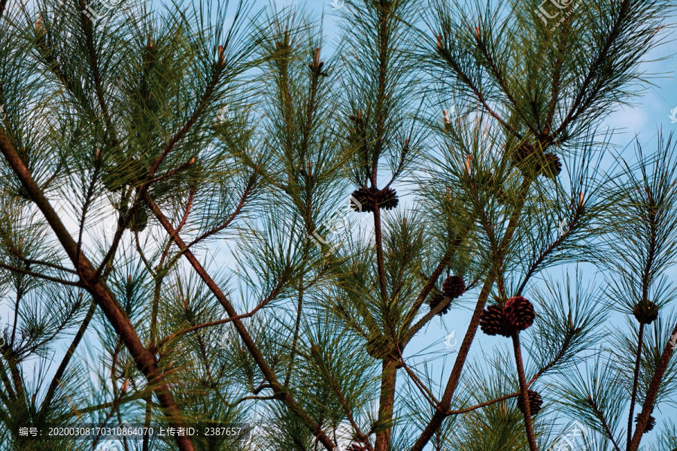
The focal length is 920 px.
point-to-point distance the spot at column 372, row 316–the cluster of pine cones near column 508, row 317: 0.42 meters
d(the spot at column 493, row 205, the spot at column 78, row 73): 0.90 meters
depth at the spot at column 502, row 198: 1.82 meters
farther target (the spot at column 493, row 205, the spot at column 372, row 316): The spot at column 372, row 316
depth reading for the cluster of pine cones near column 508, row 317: 1.73 meters
